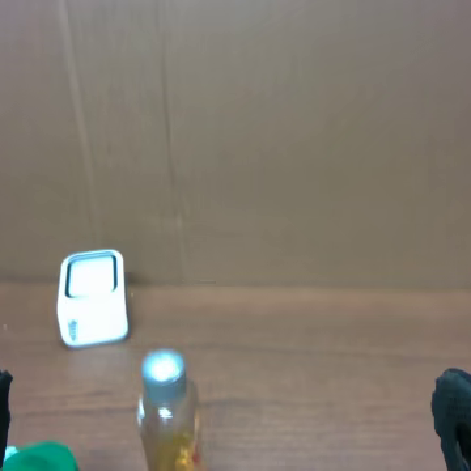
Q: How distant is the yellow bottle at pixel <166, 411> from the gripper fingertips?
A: 22.7 centimeters
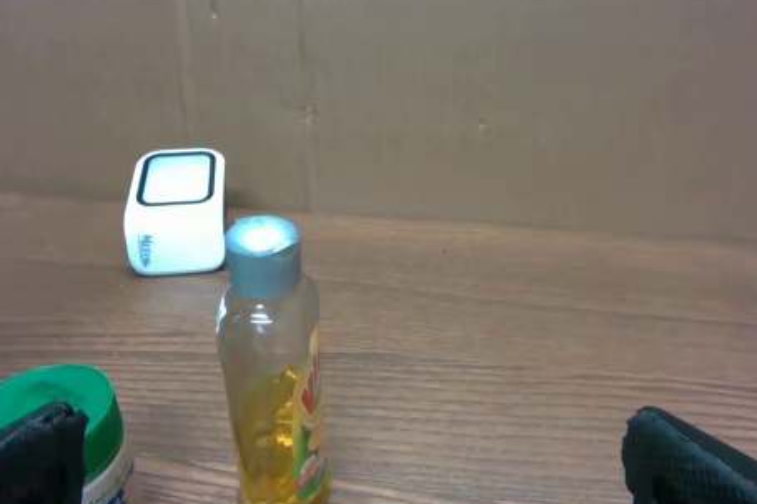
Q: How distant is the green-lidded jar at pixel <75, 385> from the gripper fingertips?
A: 21.3 centimeters
